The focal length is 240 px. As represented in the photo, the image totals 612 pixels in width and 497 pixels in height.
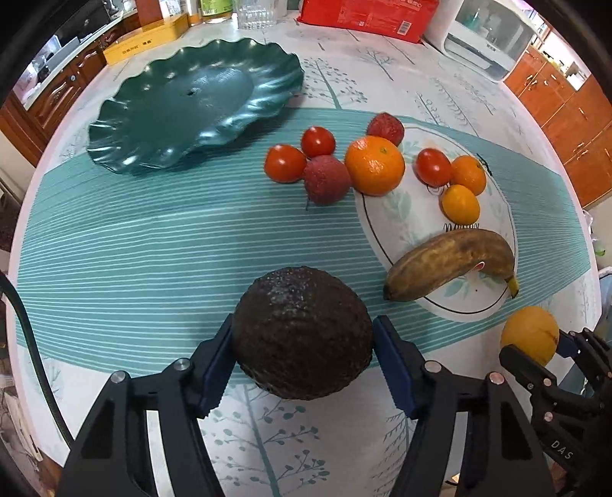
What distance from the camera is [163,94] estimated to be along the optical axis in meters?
0.184

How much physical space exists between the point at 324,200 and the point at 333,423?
14.6cm

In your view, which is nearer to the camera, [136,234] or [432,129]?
[136,234]

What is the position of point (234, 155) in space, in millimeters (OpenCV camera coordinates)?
(-57, -84, 171)

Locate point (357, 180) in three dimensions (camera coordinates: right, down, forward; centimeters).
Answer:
(3.6, -5.4, 15.4)

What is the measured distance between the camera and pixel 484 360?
14.3 centimetres

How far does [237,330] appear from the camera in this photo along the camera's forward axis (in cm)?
8.6

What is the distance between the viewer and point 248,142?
0.176 meters

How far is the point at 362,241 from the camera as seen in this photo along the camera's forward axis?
16.0 centimetres

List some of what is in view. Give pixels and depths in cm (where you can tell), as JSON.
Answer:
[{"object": "dark avocado", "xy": [302, 332], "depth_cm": 7.9}, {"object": "yellow box", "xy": [145, 38]}, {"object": "white appliance", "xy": [485, 38]}, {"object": "round table", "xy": [134, 244], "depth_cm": 14.3}, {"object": "green wavy plate", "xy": [191, 103], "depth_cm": 18.0}, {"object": "glass", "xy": [254, 13]}]

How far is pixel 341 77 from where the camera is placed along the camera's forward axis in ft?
0.728

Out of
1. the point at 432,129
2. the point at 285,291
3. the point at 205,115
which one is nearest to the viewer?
the point at 285,291

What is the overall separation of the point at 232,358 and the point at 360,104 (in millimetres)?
254

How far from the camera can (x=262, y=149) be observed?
17.5cm

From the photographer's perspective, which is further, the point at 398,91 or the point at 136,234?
the point at 398,91

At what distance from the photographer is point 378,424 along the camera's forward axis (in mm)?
125

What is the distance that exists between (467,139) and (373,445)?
0.340 meters

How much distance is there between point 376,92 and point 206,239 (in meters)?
0.250
